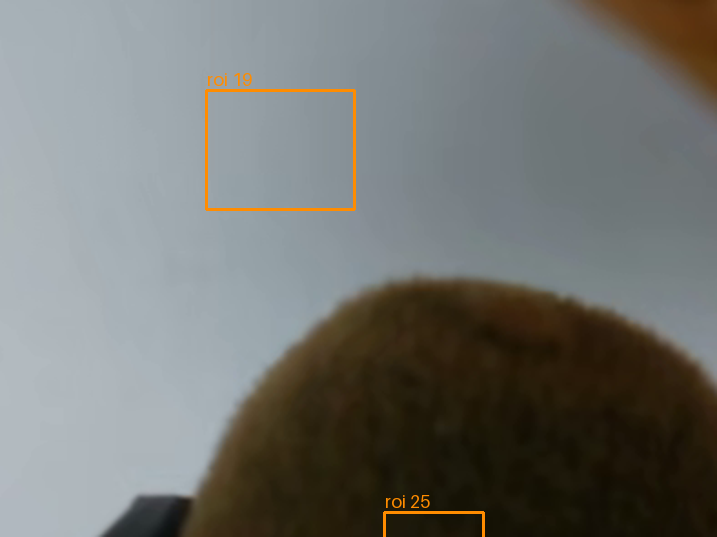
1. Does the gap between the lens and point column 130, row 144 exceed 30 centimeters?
no
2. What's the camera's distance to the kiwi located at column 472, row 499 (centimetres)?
I'd estimate 8.1 centimeters.
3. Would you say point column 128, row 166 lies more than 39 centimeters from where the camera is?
no
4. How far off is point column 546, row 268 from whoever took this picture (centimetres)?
Estimated at 16.1 centimeters.
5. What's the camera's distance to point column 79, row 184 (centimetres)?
Looks like 15.9 centimeters.
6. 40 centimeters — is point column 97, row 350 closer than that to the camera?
yes
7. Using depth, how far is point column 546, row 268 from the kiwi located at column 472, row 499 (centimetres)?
approx 8.6 centimeters
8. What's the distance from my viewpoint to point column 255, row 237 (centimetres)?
16.1 centimeters.
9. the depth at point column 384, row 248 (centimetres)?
The depth is 16.1 centimeters.
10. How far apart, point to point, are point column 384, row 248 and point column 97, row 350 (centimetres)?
I'd say 5.6 centimeters.
